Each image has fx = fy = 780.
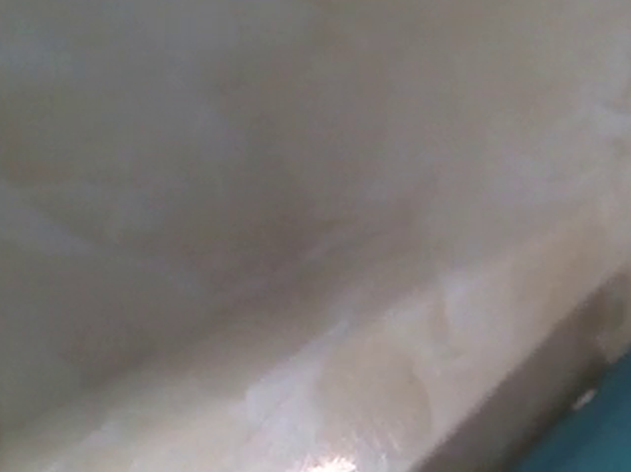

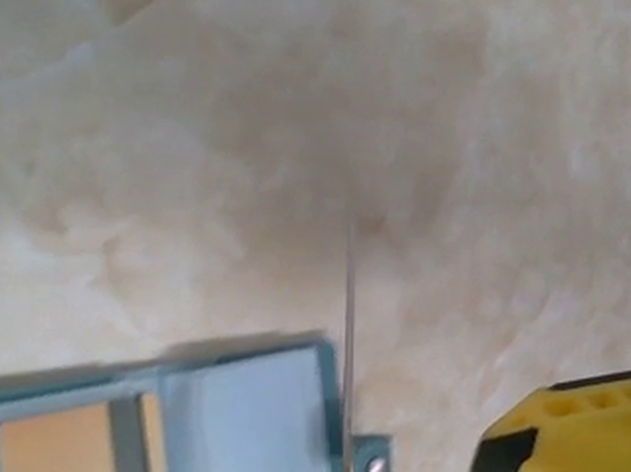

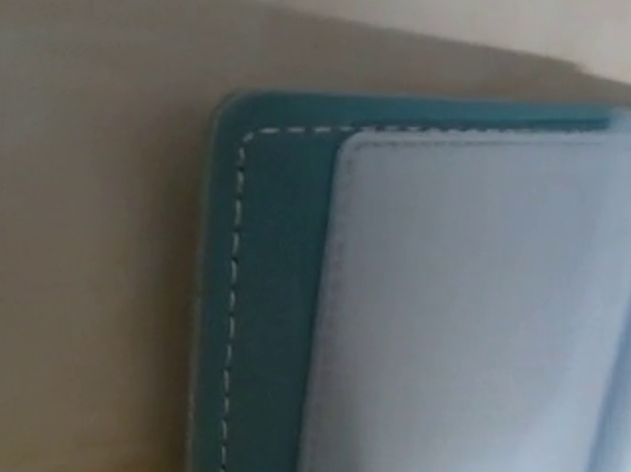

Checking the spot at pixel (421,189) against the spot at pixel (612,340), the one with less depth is the spot at pixel (421,189).
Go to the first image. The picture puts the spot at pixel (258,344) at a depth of 12 cm.
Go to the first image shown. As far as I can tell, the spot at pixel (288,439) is 12 cm from the camera.
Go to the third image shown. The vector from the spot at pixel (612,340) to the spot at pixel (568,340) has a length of 1 cm.
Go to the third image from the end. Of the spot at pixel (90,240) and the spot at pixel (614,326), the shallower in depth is the spot at pixel (90,240).
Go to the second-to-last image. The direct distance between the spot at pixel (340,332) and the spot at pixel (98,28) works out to 15 cm.
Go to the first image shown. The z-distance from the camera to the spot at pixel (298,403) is 12 cm.
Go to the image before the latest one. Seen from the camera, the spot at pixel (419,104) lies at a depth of 38 cm.
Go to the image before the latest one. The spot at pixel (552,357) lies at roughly 45 cm from the camera.
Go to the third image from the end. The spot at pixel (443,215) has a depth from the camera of 13 cm.
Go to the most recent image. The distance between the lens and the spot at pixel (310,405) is 9 cm.
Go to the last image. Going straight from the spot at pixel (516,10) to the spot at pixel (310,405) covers 5 cm.
